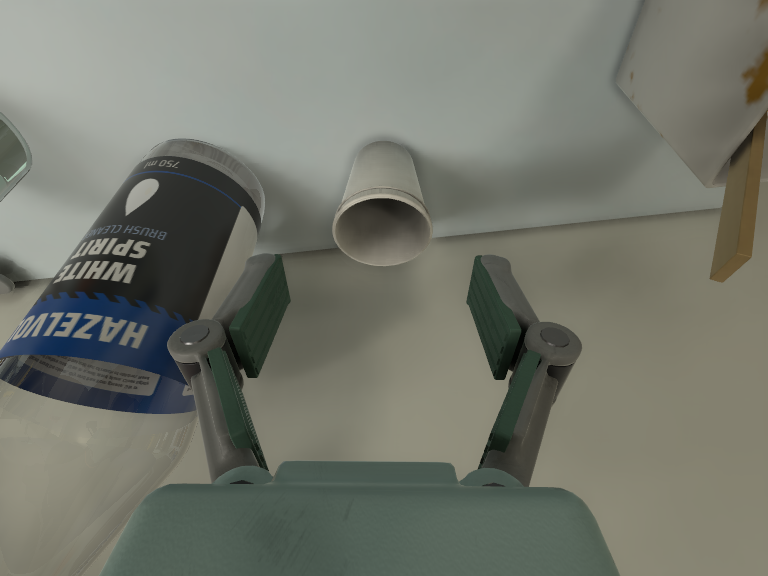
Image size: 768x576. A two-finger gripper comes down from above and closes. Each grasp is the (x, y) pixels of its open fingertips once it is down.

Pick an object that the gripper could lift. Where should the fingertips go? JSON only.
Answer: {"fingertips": [[319, 196], [447, 198]]}

